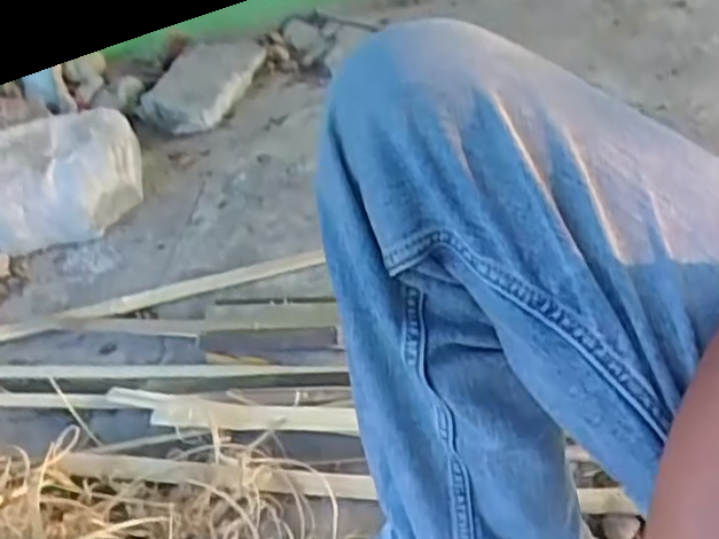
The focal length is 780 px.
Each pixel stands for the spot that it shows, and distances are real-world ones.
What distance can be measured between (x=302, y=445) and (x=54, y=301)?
462mm

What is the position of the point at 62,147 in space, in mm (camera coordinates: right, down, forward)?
(-444, -183, 1168)

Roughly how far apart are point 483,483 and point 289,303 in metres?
0.518

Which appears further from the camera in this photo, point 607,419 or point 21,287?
point 21,287

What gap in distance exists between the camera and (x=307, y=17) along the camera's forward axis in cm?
173.4

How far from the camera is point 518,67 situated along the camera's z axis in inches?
15.37

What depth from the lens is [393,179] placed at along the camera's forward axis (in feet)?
1.280

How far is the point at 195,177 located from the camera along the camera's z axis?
49.49 inches

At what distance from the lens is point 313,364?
0.887 m

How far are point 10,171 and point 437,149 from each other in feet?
3.091

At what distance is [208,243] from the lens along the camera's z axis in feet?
3.628

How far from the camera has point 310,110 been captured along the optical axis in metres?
1.354

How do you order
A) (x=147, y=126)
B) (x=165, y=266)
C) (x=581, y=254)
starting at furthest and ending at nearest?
(x=147, y=126)
(x=165, y=266)
(x=581, y=254)

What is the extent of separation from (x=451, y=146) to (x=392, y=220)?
4.7 cm

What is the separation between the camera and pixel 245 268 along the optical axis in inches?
41.20

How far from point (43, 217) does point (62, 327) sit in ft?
0.666

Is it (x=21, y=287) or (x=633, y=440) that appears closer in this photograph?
(x=633, y=440)

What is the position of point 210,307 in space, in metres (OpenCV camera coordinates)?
(-0.189, 0.049, 0.990)

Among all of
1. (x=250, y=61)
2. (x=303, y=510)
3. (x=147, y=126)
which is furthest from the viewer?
(x=250, y=61)

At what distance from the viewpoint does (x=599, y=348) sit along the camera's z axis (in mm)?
362

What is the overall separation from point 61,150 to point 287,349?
0.514 metres

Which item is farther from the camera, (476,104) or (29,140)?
(29,140)

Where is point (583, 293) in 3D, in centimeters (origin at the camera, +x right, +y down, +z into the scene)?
(10.3, 1.1, 36.1)
